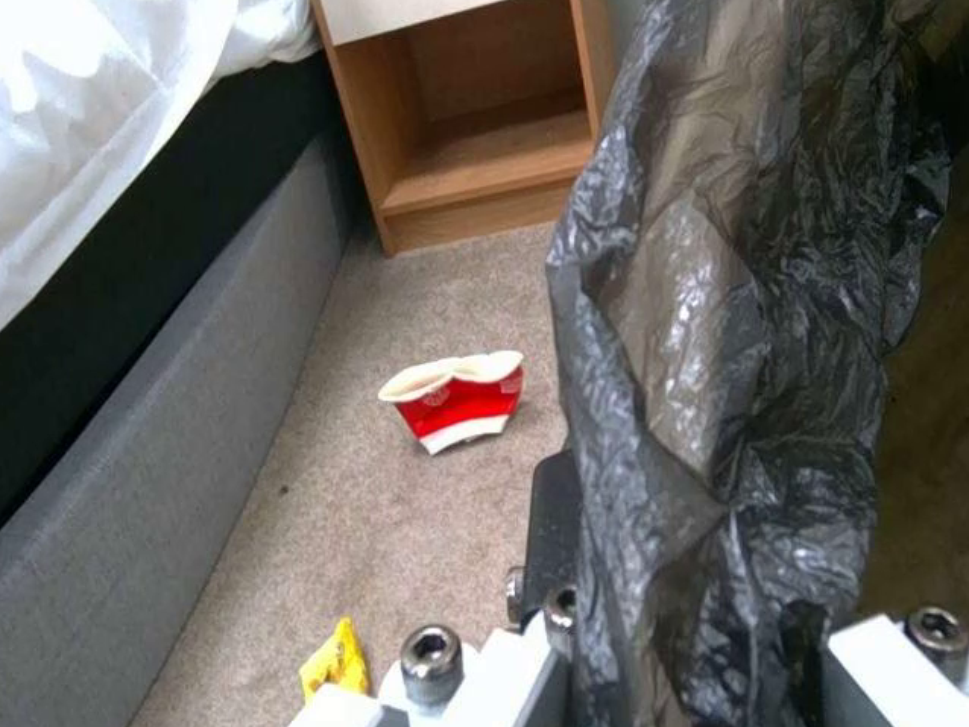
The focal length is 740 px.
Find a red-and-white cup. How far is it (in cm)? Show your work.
Pixel: (454, 401)
Opposite edges: (402, 417), (521, 378)
Size in pixels = sqrt((521 - 402)^2 + (417 - 378)^2) = 125 px
Real size: about 13.6 cm
Distance = focal length * real size / size in pixels = 740 * 13.6 / 125 = 80.5 cm
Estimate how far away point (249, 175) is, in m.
0.882
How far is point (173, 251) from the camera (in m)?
0.757
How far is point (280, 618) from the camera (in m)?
0.703
